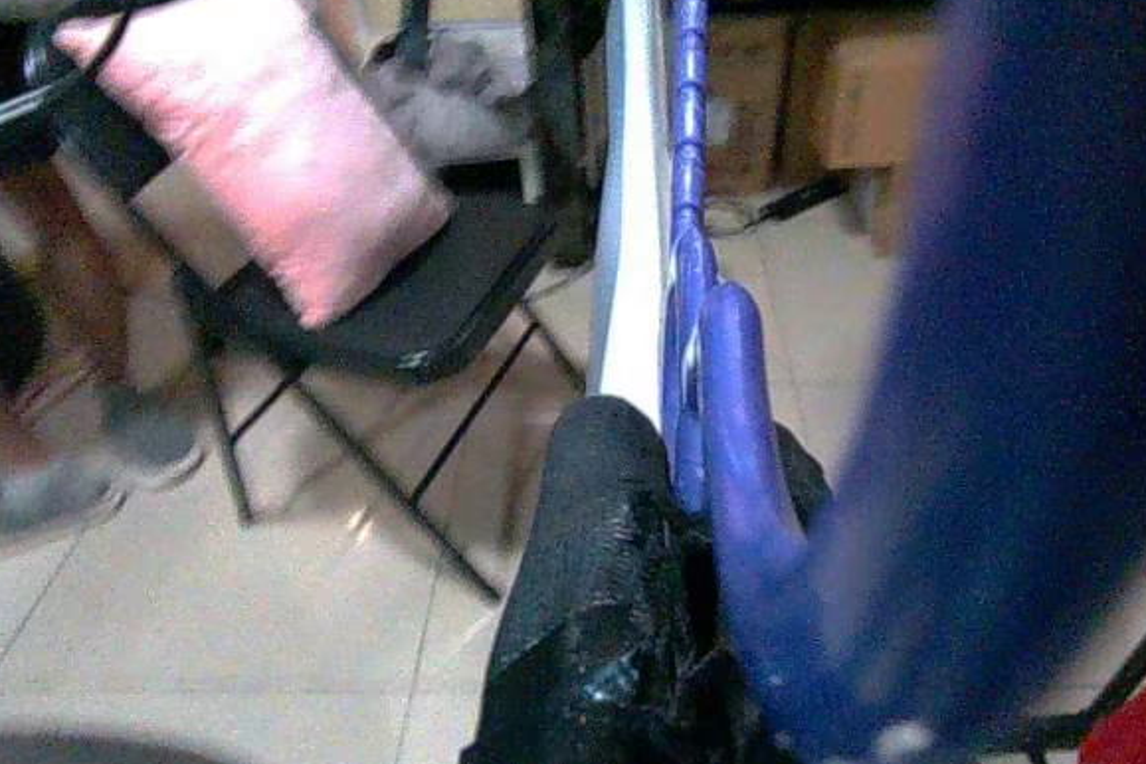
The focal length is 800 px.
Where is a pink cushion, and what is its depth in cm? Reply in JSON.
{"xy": [228, 76], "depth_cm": 78.8}
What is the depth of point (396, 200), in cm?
93.5
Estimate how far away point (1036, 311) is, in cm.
6.5
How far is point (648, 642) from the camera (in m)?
0.07
